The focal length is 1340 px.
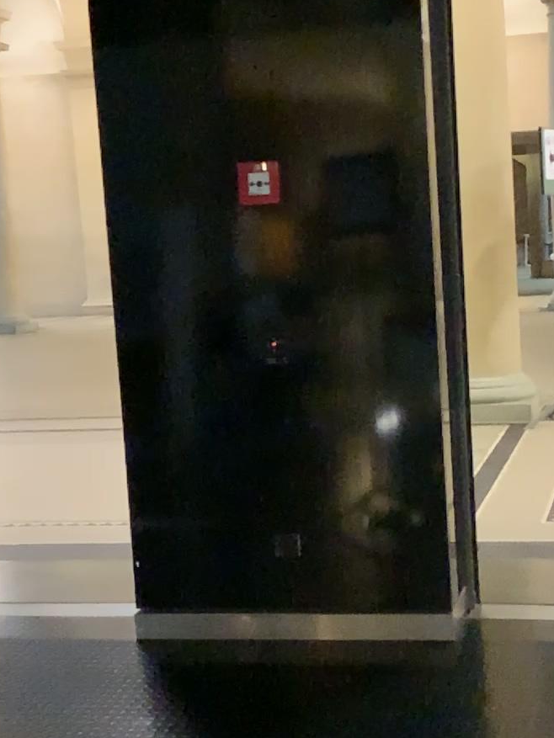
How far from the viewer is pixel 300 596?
4596 millimetres

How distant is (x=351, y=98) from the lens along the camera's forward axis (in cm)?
407

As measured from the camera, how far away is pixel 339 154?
13.5 feet

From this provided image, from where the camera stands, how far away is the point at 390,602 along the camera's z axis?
177 inches

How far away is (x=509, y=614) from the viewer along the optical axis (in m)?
4.68

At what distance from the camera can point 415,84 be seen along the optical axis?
399cm

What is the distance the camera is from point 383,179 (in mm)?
4093

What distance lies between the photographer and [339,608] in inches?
180
